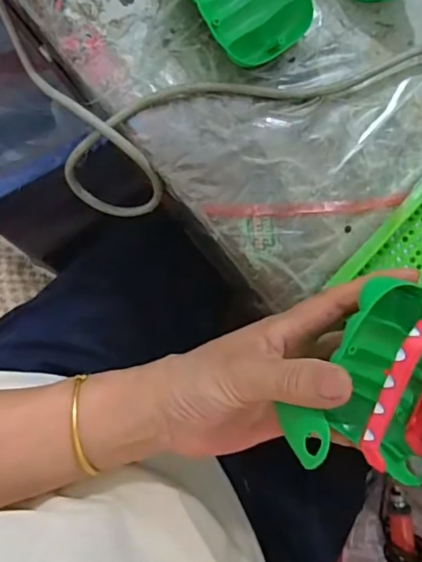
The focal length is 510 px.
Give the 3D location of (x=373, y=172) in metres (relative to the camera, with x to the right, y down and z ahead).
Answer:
(0.122, -0.082, 0.385)

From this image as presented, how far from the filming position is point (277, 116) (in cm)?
37.2

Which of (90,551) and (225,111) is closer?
(90,551)

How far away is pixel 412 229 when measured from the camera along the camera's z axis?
37.5 cm

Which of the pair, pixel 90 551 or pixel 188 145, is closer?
pixel 90 551

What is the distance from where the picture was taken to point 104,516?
302mm

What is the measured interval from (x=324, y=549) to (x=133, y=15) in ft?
1.534

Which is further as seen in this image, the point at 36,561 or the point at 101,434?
the point at 101,434

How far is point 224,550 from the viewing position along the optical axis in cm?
34.1

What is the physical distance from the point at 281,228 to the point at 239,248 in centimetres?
3.5

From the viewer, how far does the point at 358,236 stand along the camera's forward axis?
0.381 meters

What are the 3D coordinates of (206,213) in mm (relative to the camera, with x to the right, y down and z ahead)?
(-4, -50, 371)

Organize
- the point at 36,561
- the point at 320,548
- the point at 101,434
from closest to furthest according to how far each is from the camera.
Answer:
the point at 36,561 → the point at 101,434 → the point at 320,548

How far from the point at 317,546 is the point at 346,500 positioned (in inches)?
1.89

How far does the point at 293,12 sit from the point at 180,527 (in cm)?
35.5

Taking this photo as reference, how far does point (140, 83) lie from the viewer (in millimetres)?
358

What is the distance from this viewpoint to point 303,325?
0.289 m

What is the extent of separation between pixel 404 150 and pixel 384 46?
0.270 feet

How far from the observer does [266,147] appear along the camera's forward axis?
37.1cm

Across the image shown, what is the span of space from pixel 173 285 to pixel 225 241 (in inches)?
5.87

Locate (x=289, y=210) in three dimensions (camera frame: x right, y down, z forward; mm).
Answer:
(57, -52, 372)

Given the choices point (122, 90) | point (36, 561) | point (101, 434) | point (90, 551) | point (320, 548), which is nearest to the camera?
point (36, 561)

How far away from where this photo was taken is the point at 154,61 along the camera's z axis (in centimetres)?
35.9
